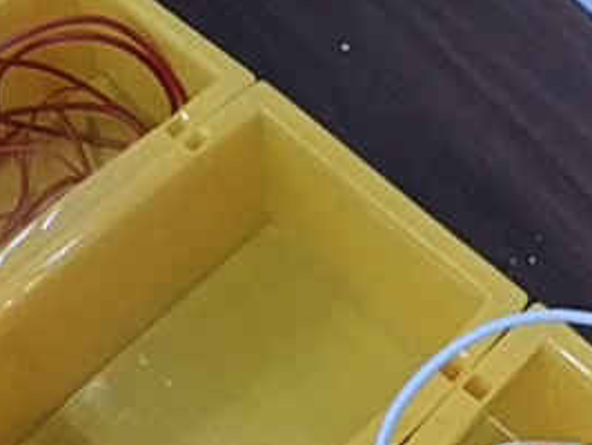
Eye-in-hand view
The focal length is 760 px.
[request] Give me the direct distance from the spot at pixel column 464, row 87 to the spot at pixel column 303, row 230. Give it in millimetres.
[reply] 125 millimetres
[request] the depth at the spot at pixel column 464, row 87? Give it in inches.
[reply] 14.3 inches
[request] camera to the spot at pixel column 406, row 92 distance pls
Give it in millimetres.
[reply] 361 millimetres
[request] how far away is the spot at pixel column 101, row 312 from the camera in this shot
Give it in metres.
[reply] 0.262 metres
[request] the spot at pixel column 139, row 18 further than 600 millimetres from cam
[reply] no
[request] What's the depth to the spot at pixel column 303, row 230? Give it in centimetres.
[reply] 29.6 centimetres
